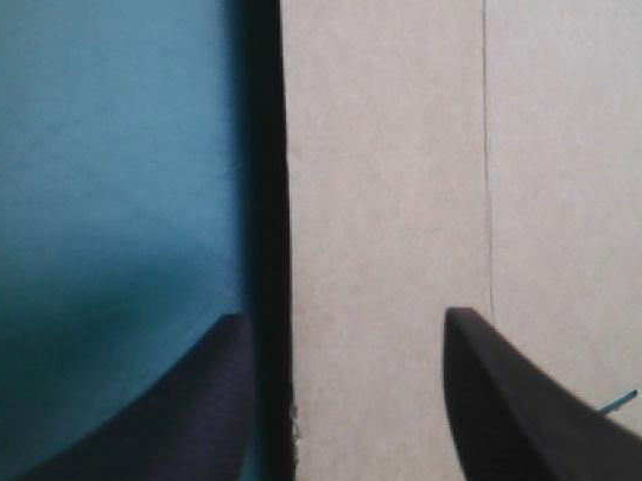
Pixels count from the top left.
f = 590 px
remaining gripper advance to the box located at [383, 182], in m? 0.067m
Q: in the gripper frame, how should the end effector translate to align with the box located at [383, 182], in m? right by 0.011m; up by 0.014m
